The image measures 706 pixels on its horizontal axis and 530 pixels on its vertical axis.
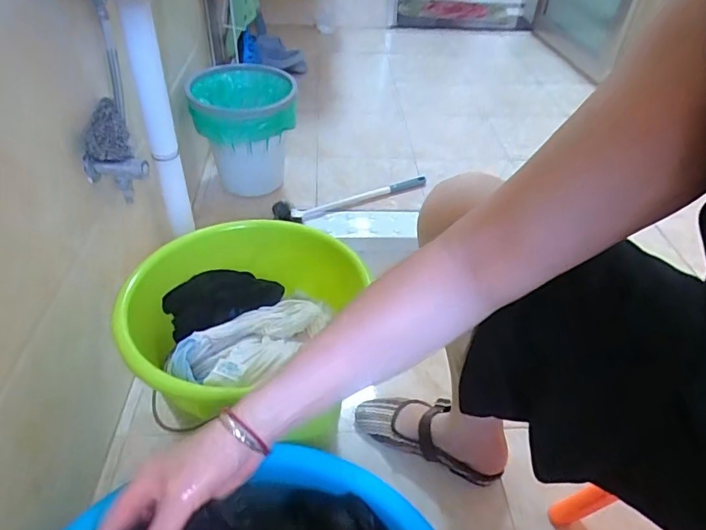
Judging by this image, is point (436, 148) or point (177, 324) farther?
point (436, 148)

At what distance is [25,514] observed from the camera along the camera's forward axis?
54.8 cm

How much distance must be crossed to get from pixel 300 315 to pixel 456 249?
29.8 centimetres

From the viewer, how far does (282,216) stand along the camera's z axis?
3.967ft

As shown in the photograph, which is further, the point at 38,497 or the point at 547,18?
the point at 547,18

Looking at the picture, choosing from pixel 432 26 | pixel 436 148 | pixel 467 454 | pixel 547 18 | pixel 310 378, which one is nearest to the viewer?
pixel 310 378

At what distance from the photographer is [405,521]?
545 mm

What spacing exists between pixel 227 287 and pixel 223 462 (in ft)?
1.091

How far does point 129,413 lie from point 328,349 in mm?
631

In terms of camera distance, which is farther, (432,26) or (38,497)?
(432,26)

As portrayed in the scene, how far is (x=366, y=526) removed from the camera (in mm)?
542

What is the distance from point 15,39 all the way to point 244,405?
1.720 ft

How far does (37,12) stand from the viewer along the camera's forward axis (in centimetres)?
62.3

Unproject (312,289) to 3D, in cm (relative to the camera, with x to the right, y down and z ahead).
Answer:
(-6.6, 4.0, 78.6)

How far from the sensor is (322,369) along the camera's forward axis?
373 millimetres

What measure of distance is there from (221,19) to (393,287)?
1.273m

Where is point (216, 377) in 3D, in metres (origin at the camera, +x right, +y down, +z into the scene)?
(-0.155, 0.128, 0.546)

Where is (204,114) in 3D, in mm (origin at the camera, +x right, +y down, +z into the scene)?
(-328, -333, 1064)

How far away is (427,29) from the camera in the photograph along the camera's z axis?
239.8 centimetres

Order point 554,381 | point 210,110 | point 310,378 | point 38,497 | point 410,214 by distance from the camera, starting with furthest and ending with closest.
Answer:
1. point 410,214
2. point 210,110
3. point 38,497
4. point 554,381
5. point 310,378

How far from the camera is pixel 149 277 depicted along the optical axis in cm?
67.4

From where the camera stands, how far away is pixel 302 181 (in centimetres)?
151.7

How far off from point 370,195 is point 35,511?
98.0cm
